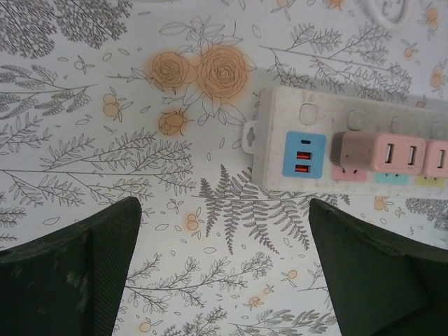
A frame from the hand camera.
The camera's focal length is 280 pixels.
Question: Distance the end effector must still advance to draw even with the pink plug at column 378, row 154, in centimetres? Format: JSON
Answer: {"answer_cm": 3.5}

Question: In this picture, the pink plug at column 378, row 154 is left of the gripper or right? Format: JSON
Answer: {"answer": "right"}

